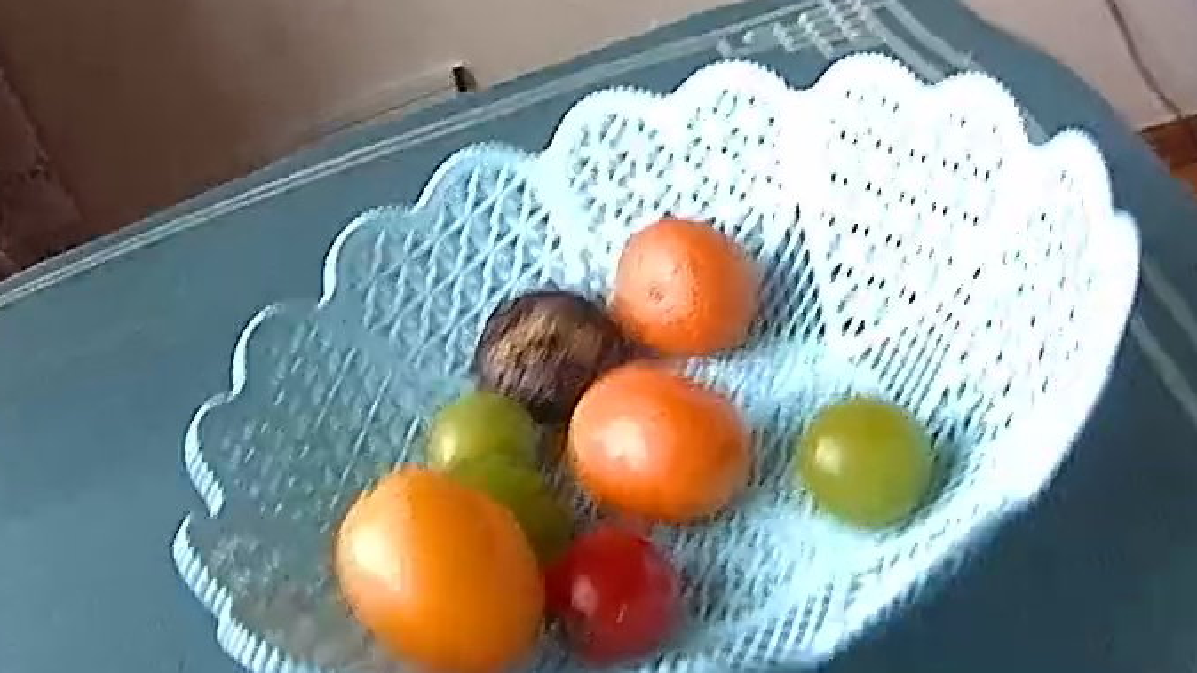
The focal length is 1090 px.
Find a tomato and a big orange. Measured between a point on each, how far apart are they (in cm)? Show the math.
Tomato: pixel (617, 595), depth ≈ 21.8 cm
Big orange: pixel (439, 570), depth ≈ 20.2 cm
Difference across the image ≈ 3.4 cm
Depth difference = 21.8 - 20.2 = 1.6 cm
Total distance = √(difference across the image² + depth difference²) = √(3.4² + 1.6²) = 3.8 cm
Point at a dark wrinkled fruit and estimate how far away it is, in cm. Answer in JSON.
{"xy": [547, 338], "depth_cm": 28.4}
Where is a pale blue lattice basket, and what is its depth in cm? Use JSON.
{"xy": [952, 265], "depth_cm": 26.3}
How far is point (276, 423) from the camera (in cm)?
27.1
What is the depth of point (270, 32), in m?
1.369
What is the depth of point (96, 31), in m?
1.327
